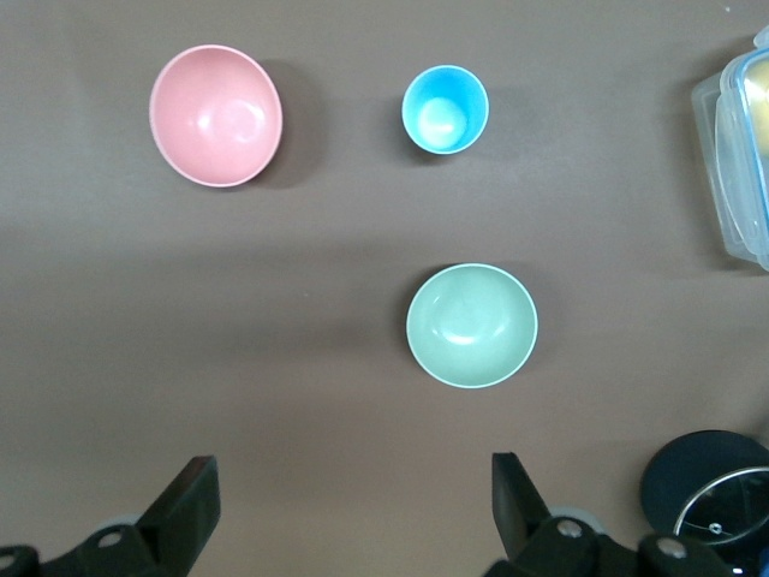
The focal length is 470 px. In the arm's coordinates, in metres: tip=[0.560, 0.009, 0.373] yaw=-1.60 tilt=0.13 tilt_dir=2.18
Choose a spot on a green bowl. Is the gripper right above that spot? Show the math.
Green bowl: pixel (471, 321)
Where the gripper would land: (408, 279)
Offset right in the picture ≈ 0.071 m
Offset up in the picture ≈ -0.047 m
Picture right, in the arm's axes = (cos(yaw), sin(yaw)) = (cos(-1.60), sin(-1.60)) = (-0.029, -1.000)
Picture up, in the arm's axes = (-sin(yaw), cos(yaw)) = (1.000, -0.029)
Move = offset right × picture right + offset up × picture up = 0.071 × (-0.029, -1.000) + (-0.047) × (1.000, -0.029) = (-0.049, -0.070) m
New position = tip + move = (0.560, 0.009) + (-0.049, -0.070) = (0.511, -0.061) m
Distance to move = √((-0.049)² + (-0.070)²) = 0.085 m
Lined up (within 0.02 m)? 0.085 ≥ 0.02, so no
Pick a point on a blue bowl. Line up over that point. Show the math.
Blue bowl: pixel (445, 111)
Where the gripper would land: (408, 279)
Offset right in the picture ≈ 0.039 m
Offset up in the picture ≈ 0.180 m
Picture right, in the arm's axes = (cos(yaw), sin(yaw)) = (cos(-1.60), sin(-1.60)) = (-0.029, -1.000)
Picture up, in the arm's axes = (-sin(yaw), cos(yaw)) = (1.000, -0.029)
Move = offset right × picture right + offset up × picture up = 0.039 × (-0.029, -1.000) + 0.180 × (1.000, -0.029) = (0.179, -0.044) m
New position = tip + move = (0.560, 0.009) + (0.179, -0.044) = (0.739, -0.035) m
Distance to move = √(0.179² + (-0.044)²) = 0.184 m
Already lined up (within 0.02 m)? 0.184 ≥ 0.02, so no
